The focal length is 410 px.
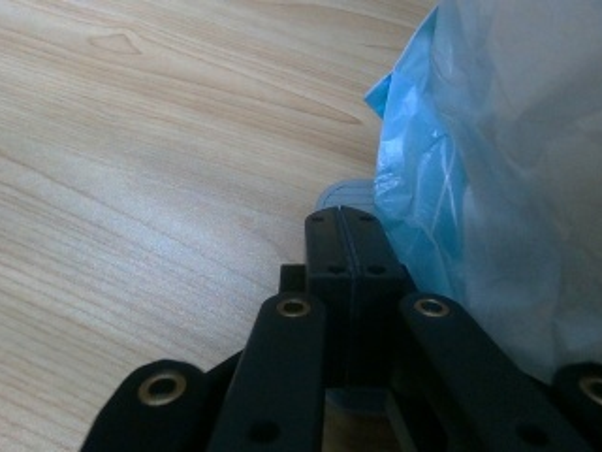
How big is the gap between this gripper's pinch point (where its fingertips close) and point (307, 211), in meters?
0.026

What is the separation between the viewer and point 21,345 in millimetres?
104

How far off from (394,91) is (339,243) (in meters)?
0.040

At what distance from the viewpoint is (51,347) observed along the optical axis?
10.5cm

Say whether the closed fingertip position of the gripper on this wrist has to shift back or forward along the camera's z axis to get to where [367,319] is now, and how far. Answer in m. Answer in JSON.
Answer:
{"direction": "back", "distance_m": 0.036}

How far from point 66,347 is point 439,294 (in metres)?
0.094

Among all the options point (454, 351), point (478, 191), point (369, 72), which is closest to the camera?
point (454, 351)

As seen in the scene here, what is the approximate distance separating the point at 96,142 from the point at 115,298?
0.189ft

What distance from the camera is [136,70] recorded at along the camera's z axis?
156 mm

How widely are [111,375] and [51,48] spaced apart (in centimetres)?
12.9

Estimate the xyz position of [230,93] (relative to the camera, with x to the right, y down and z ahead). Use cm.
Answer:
(-2.7, -5.1, 15.7)

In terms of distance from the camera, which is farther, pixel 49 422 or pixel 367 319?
pixel 49 422

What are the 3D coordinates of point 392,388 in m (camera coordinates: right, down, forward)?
(0.017, 0.030, 0.076)

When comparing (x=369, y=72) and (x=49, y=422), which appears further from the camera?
(x=369, y=72)

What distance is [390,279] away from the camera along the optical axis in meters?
0.074

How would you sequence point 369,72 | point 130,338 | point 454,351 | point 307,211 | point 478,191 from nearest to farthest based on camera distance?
1. point 454,351
2. point 478,191
3. point 130,338
4. point 307,211
5. point 369,72

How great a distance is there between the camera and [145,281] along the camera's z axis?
0.117 meters

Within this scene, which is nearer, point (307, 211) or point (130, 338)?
point (130, 338)

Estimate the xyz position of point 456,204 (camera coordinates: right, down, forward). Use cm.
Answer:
(3.3, -0.5, 8.7)

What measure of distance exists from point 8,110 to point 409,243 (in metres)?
0.143

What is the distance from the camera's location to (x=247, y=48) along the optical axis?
0.171 metres

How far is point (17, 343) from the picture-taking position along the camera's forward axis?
0.342ft

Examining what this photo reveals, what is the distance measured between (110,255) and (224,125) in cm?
6.1

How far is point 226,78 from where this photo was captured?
0.161 metres

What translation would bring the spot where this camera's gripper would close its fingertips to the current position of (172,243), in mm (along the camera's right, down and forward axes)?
(-47, -1, 11)

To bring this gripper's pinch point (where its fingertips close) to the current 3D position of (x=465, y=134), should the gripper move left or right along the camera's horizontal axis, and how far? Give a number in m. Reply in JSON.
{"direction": "right", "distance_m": 0.028}

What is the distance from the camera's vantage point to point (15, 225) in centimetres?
12.0
